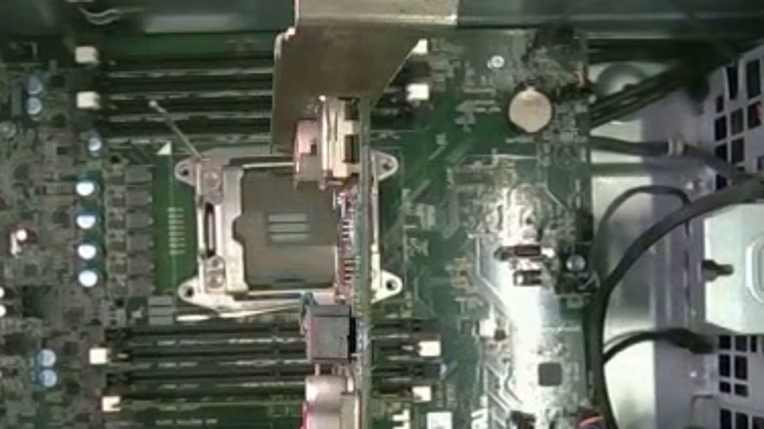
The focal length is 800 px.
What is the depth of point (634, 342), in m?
0.38
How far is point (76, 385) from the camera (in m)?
0.37
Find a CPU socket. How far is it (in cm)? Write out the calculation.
Location: (273, 232)
Edges: (262, 150), (265, 305)
Span in the image = sqrt((265 - 262)^2 + (305 - 150)^2) = 155 px
Real span: about 7.1 cm
Depth = focal length * real span / span in the image = 800 * 7.1 / 155 = 36.6 cm
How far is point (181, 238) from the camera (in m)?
0.37
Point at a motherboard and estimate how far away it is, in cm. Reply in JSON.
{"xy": [133, 371], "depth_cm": 36.9}
